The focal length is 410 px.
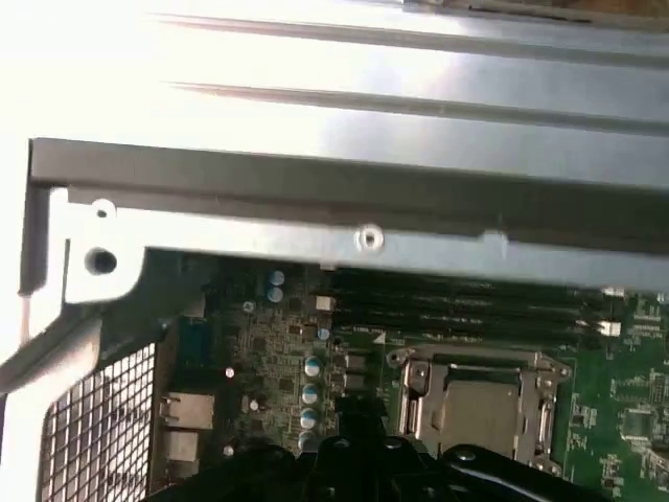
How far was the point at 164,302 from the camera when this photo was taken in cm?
14.6

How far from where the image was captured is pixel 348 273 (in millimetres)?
228

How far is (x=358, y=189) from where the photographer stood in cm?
7.7

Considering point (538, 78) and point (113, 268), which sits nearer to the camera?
point (113, 268)

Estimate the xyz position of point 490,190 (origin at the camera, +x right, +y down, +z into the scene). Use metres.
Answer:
(0.029, -0.012, 0.077)

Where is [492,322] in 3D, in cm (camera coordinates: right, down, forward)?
(8.8, 3.7, 22.8)

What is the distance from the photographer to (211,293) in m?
0.229

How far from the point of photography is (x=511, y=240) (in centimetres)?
7.8

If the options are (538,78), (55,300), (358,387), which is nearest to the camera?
(55,300)

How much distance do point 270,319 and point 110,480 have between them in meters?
0.102

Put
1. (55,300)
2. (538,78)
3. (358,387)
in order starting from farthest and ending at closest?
(538,78)
(358,387)
(55,300)

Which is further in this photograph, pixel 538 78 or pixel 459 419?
pixel 538 78

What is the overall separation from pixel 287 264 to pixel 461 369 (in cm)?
11.2

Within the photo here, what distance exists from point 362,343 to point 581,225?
0.165 meters

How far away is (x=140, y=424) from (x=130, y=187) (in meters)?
0.147

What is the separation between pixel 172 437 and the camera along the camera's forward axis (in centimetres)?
20.2

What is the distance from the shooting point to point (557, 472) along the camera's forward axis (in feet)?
0.764

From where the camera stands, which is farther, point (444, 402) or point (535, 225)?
point (444, 402)

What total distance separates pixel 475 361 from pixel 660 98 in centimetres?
19.5

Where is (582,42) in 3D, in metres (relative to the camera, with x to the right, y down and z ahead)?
(0.150, -0.129, 0.247)

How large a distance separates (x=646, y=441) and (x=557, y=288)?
0.339 feet

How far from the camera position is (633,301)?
231mm

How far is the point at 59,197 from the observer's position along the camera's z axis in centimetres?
7.6
